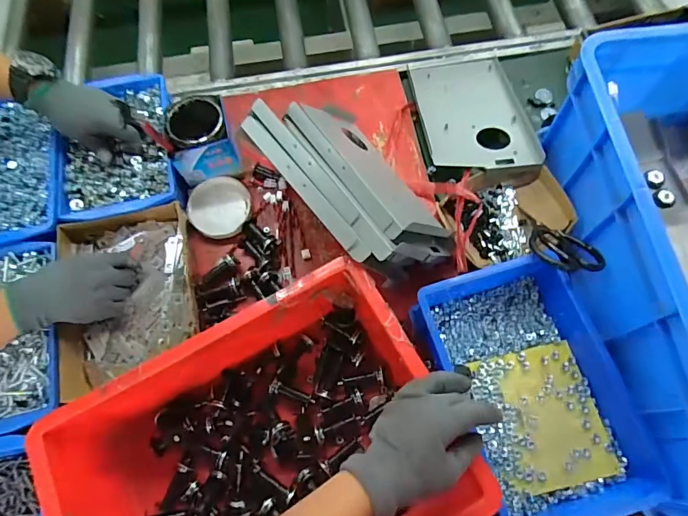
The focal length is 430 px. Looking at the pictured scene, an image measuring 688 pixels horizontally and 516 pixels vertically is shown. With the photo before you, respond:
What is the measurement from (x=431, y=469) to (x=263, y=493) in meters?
0.267

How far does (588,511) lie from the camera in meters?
0.499

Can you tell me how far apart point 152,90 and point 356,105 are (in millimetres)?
346

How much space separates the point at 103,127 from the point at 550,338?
29.15 inches

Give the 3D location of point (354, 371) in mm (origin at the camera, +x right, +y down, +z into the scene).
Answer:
(14, 154, 578)

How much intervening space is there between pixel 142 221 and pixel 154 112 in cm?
19.8

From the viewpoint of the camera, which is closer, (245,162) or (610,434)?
(610,434)

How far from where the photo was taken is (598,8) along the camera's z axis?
1.065 m

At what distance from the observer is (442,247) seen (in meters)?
0.619

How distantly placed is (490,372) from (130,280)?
20.50 inches

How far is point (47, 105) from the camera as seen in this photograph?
635 millimetres

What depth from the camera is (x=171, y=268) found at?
0.651m

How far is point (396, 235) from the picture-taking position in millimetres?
511

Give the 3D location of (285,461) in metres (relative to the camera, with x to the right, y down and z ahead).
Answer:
(-0.075, 0.262, 0.554)

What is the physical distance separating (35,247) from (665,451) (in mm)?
859

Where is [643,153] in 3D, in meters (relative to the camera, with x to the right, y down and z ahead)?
(0.469, -0.164, 0.671)

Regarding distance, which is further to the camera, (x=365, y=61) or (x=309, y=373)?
(x=365, y=61)

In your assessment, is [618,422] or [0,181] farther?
[0,181]

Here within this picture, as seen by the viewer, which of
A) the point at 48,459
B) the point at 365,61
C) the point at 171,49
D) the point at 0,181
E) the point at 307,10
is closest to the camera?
the point at 48,459

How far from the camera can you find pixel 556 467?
1.717 feet

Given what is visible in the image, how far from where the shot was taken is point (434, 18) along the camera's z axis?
87.0 centimetres

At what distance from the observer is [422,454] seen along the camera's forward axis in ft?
1.181

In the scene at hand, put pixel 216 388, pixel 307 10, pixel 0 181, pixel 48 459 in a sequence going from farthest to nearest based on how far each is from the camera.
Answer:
pixel 307 10, pixel 0 181, pixel 216 388, pixel 48 459
